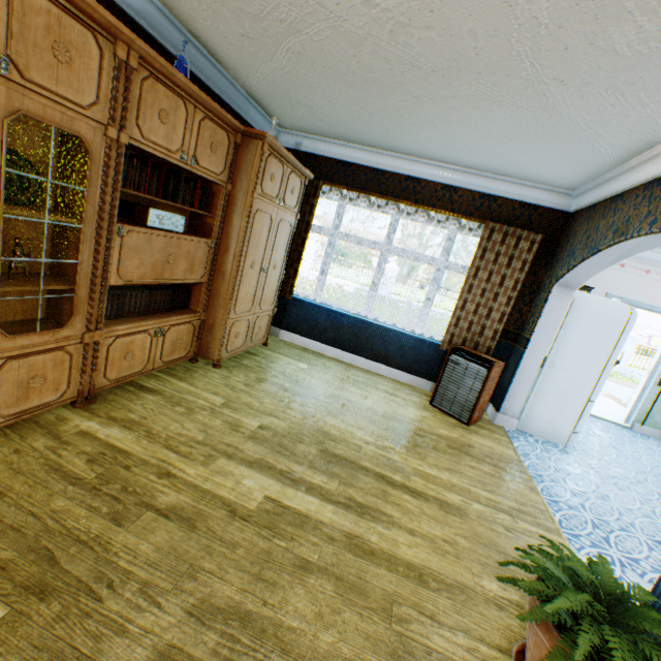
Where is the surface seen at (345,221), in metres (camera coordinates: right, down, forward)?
(3.21, -23.39, 70.94)

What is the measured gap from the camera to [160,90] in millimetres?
2385

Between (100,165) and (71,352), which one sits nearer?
(100,165)

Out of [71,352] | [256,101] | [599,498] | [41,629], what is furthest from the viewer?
[256,101]

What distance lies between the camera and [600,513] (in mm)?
3174

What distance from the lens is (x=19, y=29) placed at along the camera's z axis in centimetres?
159

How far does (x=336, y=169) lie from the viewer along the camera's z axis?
16.6 ft

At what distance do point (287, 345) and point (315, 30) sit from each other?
3.94 metres

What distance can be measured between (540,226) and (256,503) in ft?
15.7

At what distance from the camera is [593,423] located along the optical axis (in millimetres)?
6012

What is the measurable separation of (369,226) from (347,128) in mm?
70295

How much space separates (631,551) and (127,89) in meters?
5.16

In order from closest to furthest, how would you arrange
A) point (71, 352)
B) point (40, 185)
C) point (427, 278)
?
point (40, 185) < point (71, 352) < point (427, 278)

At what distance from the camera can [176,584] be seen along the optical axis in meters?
1.56

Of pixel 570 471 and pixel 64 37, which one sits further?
pixel 570 471

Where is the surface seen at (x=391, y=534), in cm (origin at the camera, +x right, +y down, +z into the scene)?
(41, 137, 221)

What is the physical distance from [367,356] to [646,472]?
4.08 metres

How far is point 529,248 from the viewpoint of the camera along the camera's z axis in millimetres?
4461

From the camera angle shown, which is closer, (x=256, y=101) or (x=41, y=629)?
(x=41, y=629)

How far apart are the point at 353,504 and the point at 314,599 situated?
763mm

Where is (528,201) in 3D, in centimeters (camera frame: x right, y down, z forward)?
(266, -173, 445)

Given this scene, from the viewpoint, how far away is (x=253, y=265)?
13.0ft

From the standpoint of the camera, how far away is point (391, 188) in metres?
4.89
